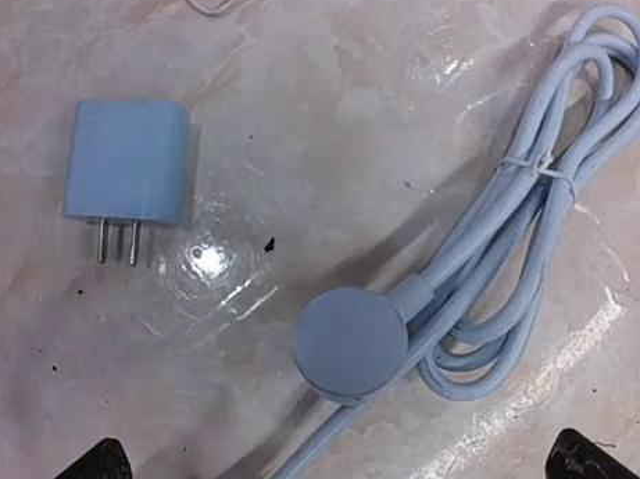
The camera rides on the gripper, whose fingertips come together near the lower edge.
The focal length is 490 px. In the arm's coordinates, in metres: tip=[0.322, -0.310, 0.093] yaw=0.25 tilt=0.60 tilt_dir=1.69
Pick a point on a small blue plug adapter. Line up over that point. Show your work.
Small blue plug adapter: at (128, 143)
Going straight down, the gripper lands at: (315, 391)
Gap right in the image ≈ -0.065 m
Gap up in the image ≈ 0.087 m
Image right, in the arm's axes = (cos(yaw), sin(yaw)) = (cos(0.25), sin(0.25)) = (0.969, 0.247)
Image up, in the arm's axes = (-sin(yaw), cos(yaw)) = (-0.247, 0.969)
Move = gap right × image right + gap up × image up = -0.065 × (0.969, 0.247) + 0.087 × (-0.247, 0.969) = (-0.084, 0.068) m
New position = tip + move = (0.322, -0.310) + (-0.084, 0.068) = (0.238, -0.242) m
Distance to move = √((-0.084)² + 0.068²) = 0.108 m
Lined up already (within 0.02 m)? 0.108 ≥ 0.02, so no
